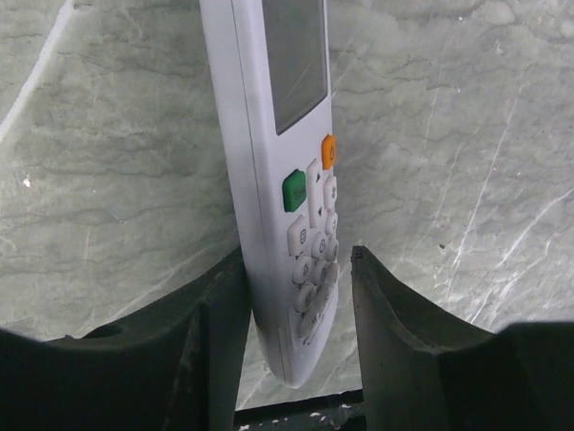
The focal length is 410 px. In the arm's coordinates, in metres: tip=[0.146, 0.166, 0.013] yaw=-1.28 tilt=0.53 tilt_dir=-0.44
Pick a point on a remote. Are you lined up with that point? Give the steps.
Remote: pixel (265, 10)
Going straight down, the gripper lands at: (299, 252)
Gap right in the image ≈ -0.014 m
Gap up in the image ≈ 0.080 m
Image right, in the arm's axes = (cos(yaw), sin(yaw)) = (cos(-1.28), sin(-1.28)) = (0.287, -0.958)
Image up, in the arm's axes = (-sin(yaw), cos(yaw)) = (0.958, 0.287)
Move = gap right * image right + gap up * image up = -0.014 * (0.287, -0.958) + 0.080 * (0.958, 0.287) = (0.073, 0.036) m
New position = tip + move = (0.146, 0.166) + (0.073, 0.036) = (0.219, 0.202) m
Distance to move = sqrt(0.073^2 + 0.036^2) = 0.081 m
Lined up (within 0.02 m)? 0.081 >= 0.02, so no
